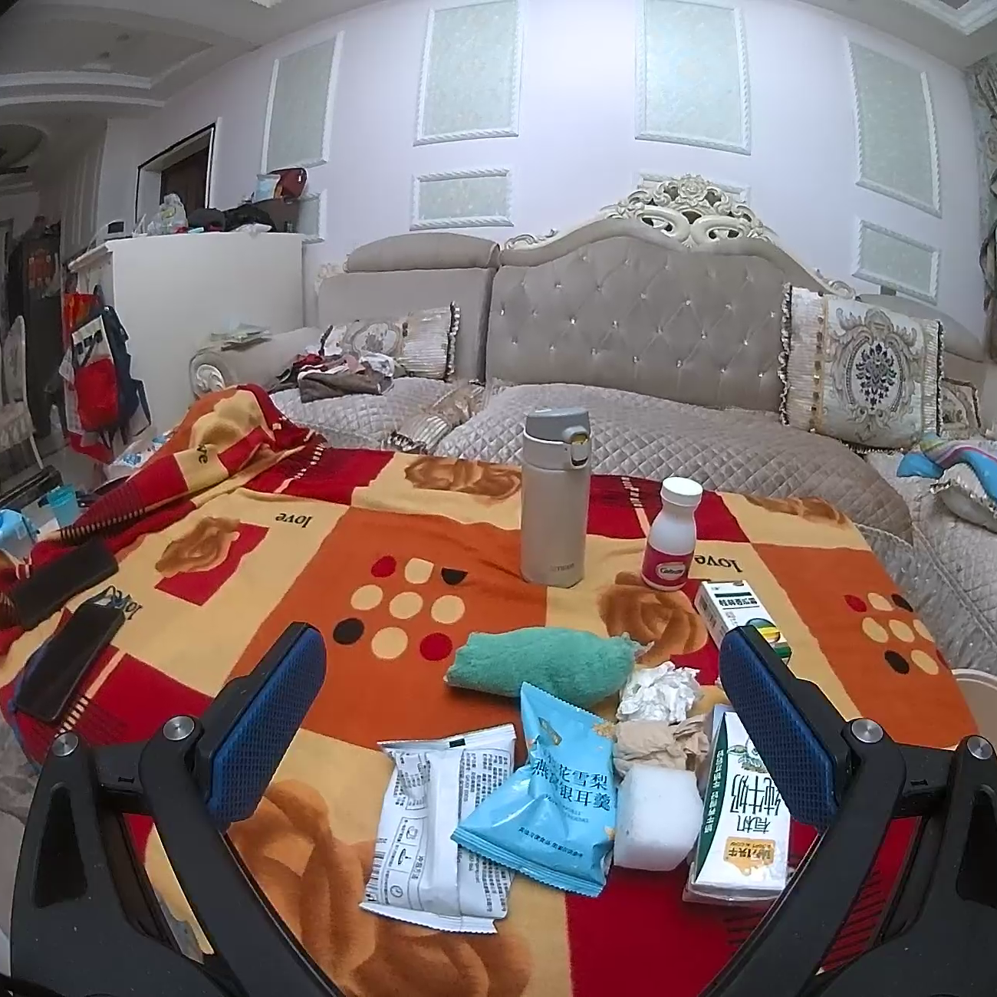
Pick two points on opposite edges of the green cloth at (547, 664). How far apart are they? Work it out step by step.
Actual size: about 12.0 cm
Endpoints: (457, 653), (629, 674)
Size in pixels = sqrt((629 - 457)^2 + (674 - 653)^2) = 173 px
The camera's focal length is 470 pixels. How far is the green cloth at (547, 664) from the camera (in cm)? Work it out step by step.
Distance from the camera = focal length * actual size / size in pixels = 470 * 12.0 / 173 = 32.6 cm
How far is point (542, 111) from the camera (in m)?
1.510
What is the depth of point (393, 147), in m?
1.699
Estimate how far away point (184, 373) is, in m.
1.408
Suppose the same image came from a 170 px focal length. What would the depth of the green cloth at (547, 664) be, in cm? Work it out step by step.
Distance from the camera = focal length * actual size / size in pixels = 170 * 12.0 / 173 = 11.8 cm
